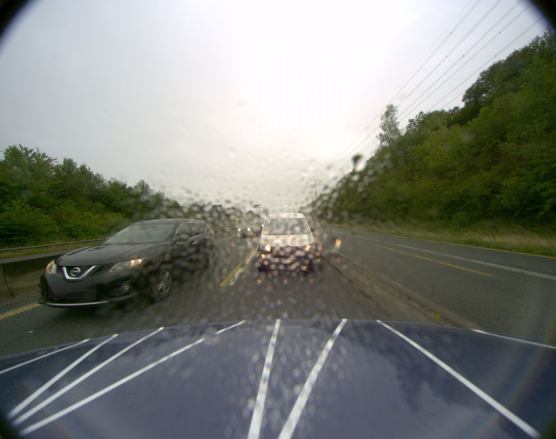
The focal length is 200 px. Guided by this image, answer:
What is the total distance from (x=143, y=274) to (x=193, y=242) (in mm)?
2188

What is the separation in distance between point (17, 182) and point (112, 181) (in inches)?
842

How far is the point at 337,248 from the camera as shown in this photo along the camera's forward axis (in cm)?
1056

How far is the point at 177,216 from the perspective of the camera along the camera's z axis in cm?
6303

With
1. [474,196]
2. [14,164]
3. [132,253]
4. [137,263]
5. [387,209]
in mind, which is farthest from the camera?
[14,164]

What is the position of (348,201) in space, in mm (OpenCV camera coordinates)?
(13579, -3895, 38027)

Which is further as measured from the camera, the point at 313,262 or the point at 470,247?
the point at 470,247

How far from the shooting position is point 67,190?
31.8 metres

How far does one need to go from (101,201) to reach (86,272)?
158ft

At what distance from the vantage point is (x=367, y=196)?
93.0 ft

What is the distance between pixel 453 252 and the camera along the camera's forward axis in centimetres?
837

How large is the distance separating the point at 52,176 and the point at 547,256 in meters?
51.5

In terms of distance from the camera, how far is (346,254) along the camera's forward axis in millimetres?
8754

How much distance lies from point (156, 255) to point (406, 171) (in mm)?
30051

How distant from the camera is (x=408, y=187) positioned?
2009 centimetres

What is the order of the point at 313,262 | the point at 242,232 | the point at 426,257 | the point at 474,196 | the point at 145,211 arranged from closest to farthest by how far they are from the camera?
the point at 313,262
the point at 426,257
the point at 474,196
the point at 242,232
the point at 145,211

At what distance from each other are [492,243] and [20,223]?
3853 centimetres

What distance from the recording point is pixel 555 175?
896cm

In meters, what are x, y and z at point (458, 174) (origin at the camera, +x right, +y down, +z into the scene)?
(13.53, -3.55, 14.76)

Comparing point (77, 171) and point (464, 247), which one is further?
point (77, 171)

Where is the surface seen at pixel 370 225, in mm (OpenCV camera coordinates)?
(12266, 560, 26070)

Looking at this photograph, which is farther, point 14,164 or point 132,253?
point 14,164

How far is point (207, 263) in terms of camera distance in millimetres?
6258
